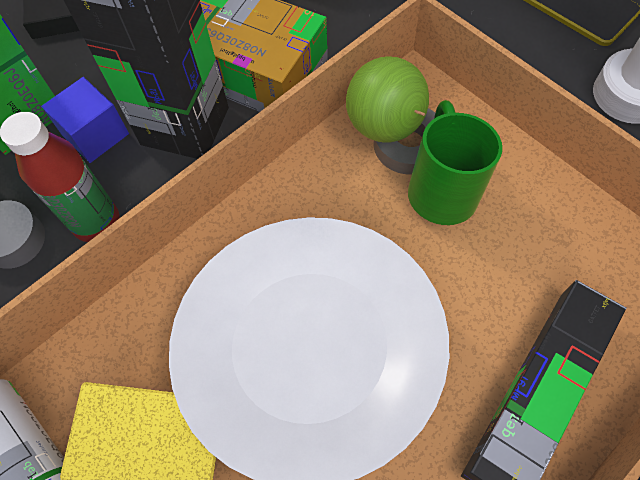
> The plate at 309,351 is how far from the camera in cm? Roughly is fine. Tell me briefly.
46 centimeters, roughly.
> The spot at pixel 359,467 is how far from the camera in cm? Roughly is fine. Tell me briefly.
40 centimeters, roughly.
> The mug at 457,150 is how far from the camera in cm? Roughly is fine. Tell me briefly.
55 centimeters, roughly.
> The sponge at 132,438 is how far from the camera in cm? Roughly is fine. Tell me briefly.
42 centimeters, roughly.
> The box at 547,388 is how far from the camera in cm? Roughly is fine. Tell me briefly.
45 centimeters, roughly.
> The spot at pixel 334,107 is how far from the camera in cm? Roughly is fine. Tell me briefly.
61 centimeters, roughly.
